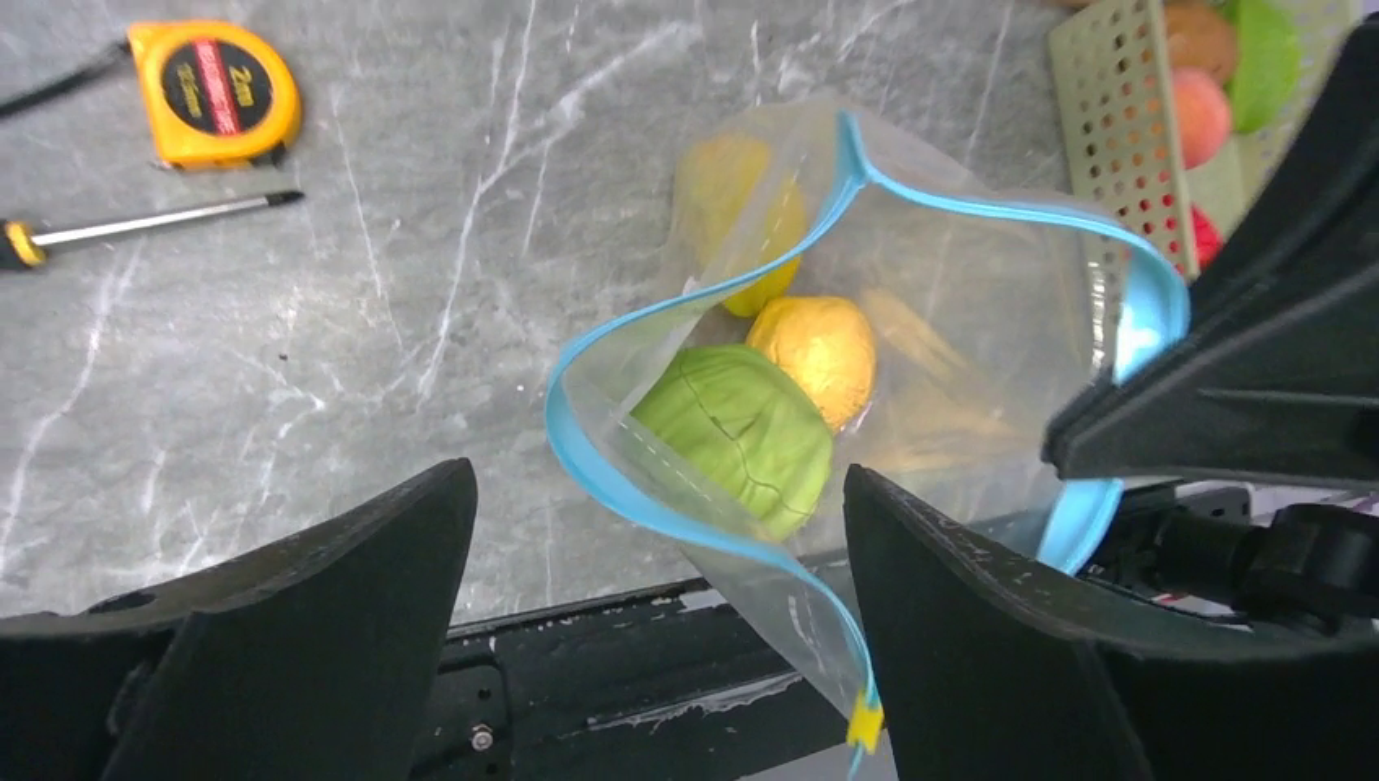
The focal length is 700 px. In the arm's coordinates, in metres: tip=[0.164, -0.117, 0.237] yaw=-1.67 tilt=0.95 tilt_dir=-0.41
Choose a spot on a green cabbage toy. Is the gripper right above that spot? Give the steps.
Green cabbage toy: pixel (726, 407)
Spot straight below the gripper: (497, 425)
Gap right in the picture ≈ 0.073 m
Gap up in the picture ≈ 0.012 m
Picture right, in the arm's axes = (cos(yaw), sin(yaw)) = (cos(-1.67), sin(-1.67)) = (-0.099, -0.995)
Picture up, in the arm's axes = (-sin(yaw), cos(yaw)) = (0.995, -0.099)
Move = gap right × picture right + gap up × picture up = 0.073 × (-0.099, -0.995) + 0.012 × (0.995, -0.099) = (0.005, -0.074) m
New position = tip + move = (0.164, -0.117) + (0.005, -0.074) = (0.169, -0.191) m
Distance to move = √(0.005² + (-0.074)²) = 0.074 m
Lined up (within 0.02 m)? 0.074 ≥ 0.02, so no
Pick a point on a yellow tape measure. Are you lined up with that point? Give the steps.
Yellow tape measure: pixel (221, 101)
Spot straight below the gripper: (497, 425)
Gap right in the picture ≈ -0.119 m
Gap up in the picture ≈ 0.137 m
Picture right, in the arm's axes = (cos(yaw), sin(yaw)) = (cos(-1.67), sin(-1.67)) = (-0.099, -0.995)
Picture up, in the arm's axes = (-sin(yaw), cos(yaw)) = (0.995, -0.099)
Move = gap right × picture right + gap up × picture up = -0.119 × (-0.099, -0.995) + 0.137 × (0.995, -0.099) = (0.148, 0.105) m
New position = tip + move = (0.164, -0.117) + (0.148, 0.105) = (0.312, -0.012) m
Distance to move = √(0.148² + 0.105²) = 0.181 m
Lined up (within 0.02 m)? 0.181 ≥ 0.02, so no
